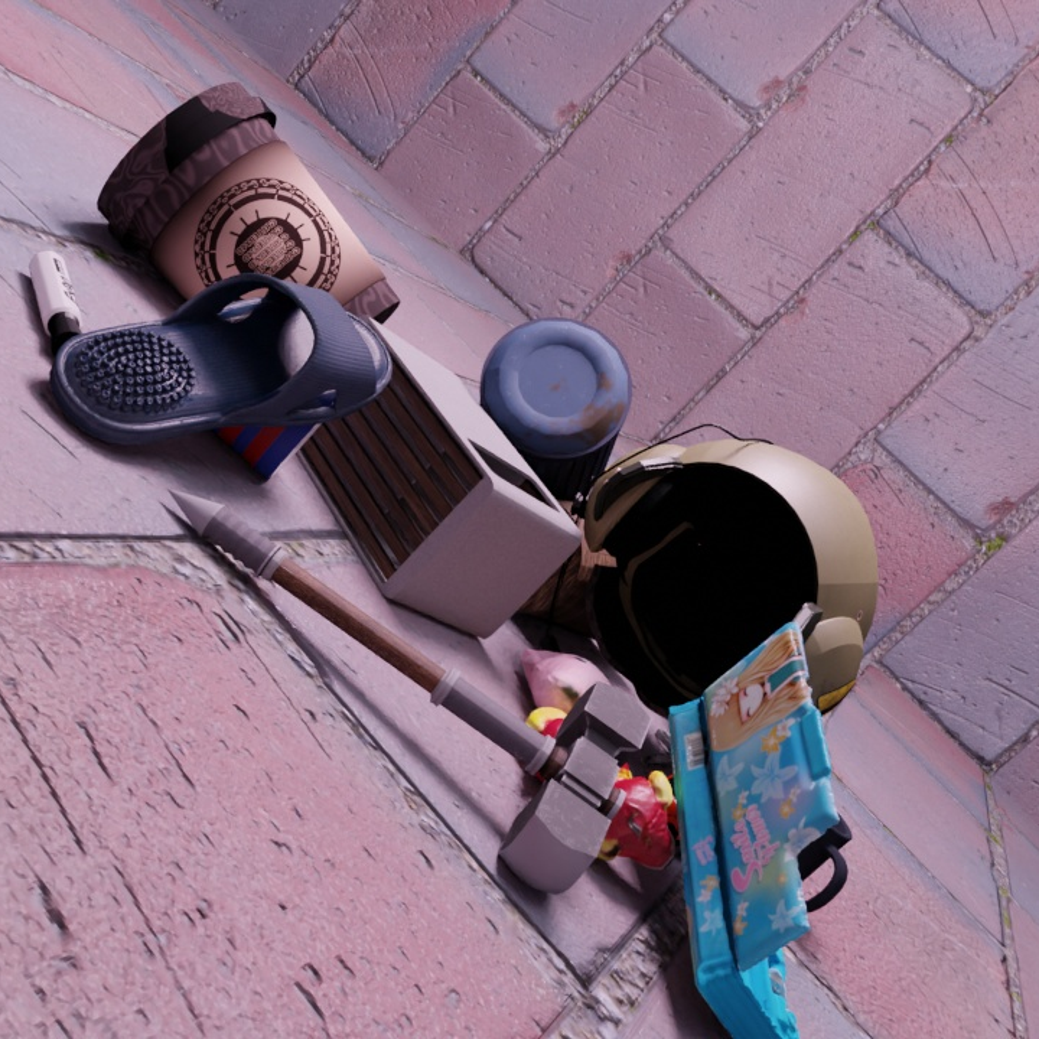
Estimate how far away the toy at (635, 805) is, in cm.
87.1
